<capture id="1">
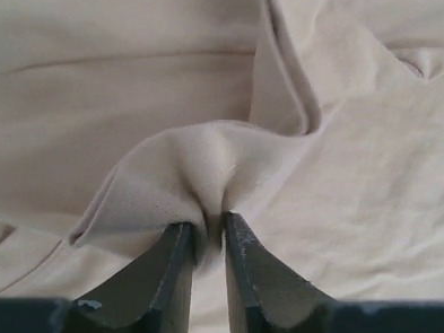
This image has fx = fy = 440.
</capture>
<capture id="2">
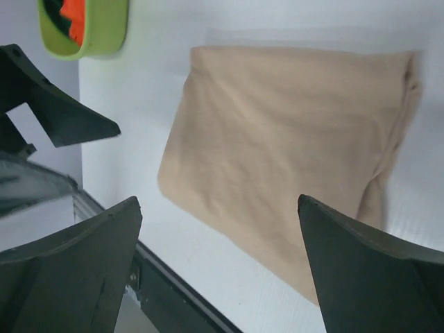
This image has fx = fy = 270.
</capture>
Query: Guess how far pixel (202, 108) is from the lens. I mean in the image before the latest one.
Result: Roughly 218 mm.
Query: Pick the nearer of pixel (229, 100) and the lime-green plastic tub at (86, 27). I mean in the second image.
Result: Pixel (229, 100).
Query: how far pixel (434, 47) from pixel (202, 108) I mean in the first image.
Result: Roughly 136 mm.
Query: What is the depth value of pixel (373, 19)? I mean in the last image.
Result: Roughly 219 mm.
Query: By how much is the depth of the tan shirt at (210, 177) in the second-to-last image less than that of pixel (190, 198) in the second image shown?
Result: 202 mm.
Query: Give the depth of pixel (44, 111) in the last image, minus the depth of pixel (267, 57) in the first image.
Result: 84 mm.
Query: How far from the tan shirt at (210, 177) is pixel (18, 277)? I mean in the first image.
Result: Roughly 123 mm.
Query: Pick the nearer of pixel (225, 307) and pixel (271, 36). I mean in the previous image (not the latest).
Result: Pixel (271, 36).
